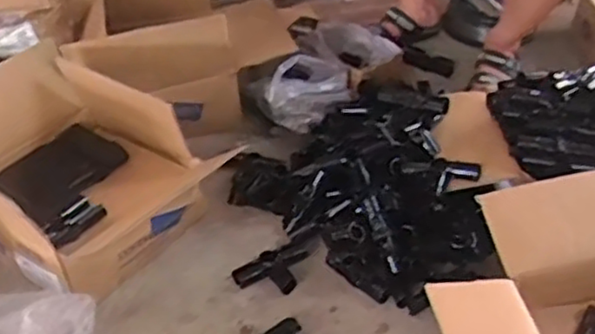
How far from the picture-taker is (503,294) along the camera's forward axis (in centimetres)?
91.6

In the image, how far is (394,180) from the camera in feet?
3.899

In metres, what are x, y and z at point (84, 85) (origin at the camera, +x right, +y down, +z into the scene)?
(-0.380, -0.143, 1.280)

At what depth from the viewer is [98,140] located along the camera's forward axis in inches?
51.44

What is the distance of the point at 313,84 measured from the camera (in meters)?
1.457

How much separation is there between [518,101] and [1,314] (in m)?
0.901

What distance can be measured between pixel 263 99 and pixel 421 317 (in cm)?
61.6

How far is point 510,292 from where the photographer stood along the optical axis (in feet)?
3.037

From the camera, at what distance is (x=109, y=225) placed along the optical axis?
1124mm

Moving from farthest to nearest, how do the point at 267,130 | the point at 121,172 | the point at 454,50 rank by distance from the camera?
the point at 454,50, the point at 267,130, the point at 121,172

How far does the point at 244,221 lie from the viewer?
125.2 centimetres

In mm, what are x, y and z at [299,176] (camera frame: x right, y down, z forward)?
(4, 19, 1250)

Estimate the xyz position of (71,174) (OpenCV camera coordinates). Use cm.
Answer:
(-40.4, 1.7, 126.5)

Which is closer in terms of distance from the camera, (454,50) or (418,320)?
(418,320)

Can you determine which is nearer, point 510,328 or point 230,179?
point 510,328

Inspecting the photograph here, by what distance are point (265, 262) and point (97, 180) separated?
13.84 inches

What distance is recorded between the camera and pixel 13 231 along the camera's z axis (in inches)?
41.60

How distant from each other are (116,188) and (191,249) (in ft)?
0.539

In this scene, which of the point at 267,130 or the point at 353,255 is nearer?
the point at 353,255

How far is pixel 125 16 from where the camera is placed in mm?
1603

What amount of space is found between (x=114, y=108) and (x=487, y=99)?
0.667 metres

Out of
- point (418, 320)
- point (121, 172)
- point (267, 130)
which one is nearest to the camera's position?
point (418, 320)

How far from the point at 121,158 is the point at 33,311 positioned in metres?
0.383
